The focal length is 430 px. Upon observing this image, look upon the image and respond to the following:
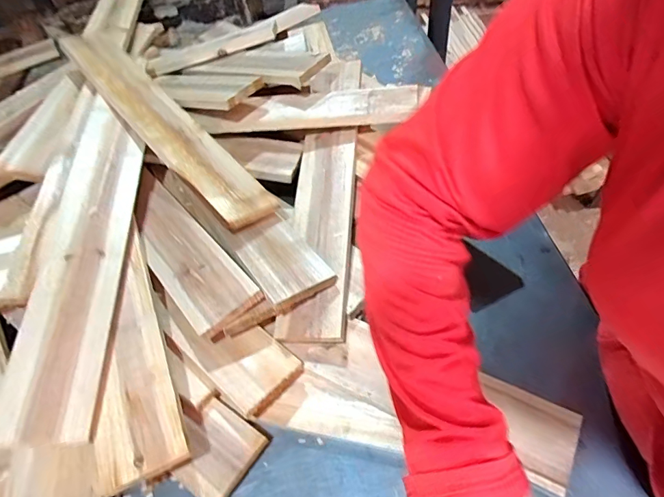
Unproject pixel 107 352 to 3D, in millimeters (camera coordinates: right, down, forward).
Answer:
(-231, 108, 446)

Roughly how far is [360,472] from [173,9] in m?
1.106

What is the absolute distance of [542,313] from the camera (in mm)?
535

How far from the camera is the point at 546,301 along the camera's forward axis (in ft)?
1.766

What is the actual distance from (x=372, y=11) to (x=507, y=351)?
87.4cm

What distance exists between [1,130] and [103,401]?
1.525ft

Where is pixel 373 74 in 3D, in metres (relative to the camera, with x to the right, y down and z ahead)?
(0.083, -0.350, 0.869)

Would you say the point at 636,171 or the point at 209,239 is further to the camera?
the point at 209,239

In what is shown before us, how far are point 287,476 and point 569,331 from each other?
368 millimetres

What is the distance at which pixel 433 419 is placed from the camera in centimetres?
28.7

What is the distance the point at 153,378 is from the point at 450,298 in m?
0.308

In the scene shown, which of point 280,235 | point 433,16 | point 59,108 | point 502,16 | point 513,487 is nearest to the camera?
point 502,16

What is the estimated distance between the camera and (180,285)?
496 mm

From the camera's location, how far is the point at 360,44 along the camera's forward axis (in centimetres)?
96.4

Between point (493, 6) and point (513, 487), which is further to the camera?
point (493, 6)

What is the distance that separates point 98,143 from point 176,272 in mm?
236

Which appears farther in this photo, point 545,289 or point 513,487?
point 545,289

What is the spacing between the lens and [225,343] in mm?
485

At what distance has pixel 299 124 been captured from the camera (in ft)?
2.091

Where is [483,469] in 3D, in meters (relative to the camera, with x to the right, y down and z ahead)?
(0.097, 0.141, 0.276)

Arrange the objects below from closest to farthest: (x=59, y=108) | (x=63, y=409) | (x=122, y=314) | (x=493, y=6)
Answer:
(x=63, y=409) < (x=122, y=314) < (x=59, y=108) < (x=493, y=6)

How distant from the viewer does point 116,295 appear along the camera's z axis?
0.487m

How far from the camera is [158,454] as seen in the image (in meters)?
0.388
